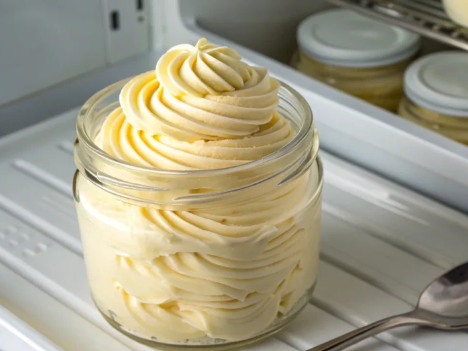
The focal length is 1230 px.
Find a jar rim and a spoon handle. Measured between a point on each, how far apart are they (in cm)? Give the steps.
Jar rim: at (127, 165), depth ≈ 41.0 cm
Spoon handle: at (326, 350), depth ≈ 43.3 cm
Offset in the image plane ≈ 9.2 cm
Depth offset = 43.3 − 41.0 = 2.3 cm
Total distance = √(offset in the image plane² + depth offset²) = √(9.2² + 2.3²) = 9.5 cm
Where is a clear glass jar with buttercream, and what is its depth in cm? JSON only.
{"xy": [198, 207], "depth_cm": 41.3}
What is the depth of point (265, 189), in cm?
41.9
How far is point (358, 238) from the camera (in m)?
0.507
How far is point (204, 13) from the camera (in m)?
0.607
